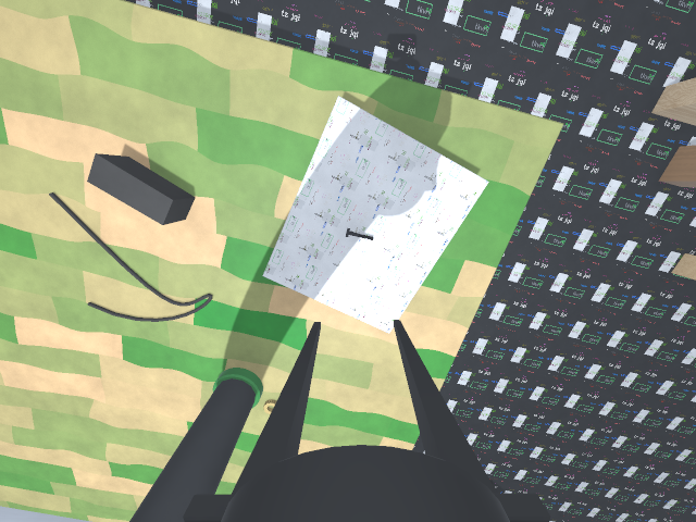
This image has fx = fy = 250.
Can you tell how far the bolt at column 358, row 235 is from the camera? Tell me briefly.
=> Roughly 32.7 cm.
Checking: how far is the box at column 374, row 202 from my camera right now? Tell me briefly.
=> About 32.1 cm from the camera.
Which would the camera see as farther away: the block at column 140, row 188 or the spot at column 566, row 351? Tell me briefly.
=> The spot at column 566, row 351.
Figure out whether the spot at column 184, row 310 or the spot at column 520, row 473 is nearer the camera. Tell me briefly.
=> Going with the spot at column 184, row 310.
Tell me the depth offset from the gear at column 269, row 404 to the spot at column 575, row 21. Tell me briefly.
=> Just about 45.6 cm.
